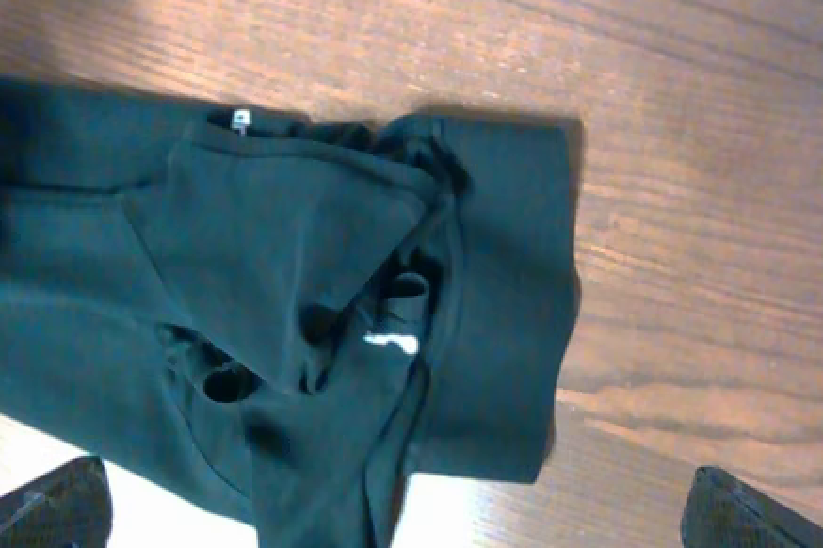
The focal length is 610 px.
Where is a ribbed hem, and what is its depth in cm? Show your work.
Pixel: (488, 407)
Opposite edges: (485, 476), (516, 126)
Size in pixels = sqrt((516 - 485)**2 + (476 - 126)**2) = 351 px
Actual size ~ 17.9 cm
Depth = focal length * actual size / size in pixels = 610 * 17.9 / 351 = 31.1 cm
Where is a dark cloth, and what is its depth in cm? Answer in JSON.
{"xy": [262, 304], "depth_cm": 29.3}
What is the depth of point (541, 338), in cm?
31.5
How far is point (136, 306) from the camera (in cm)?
33.5
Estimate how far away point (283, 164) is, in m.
0.303
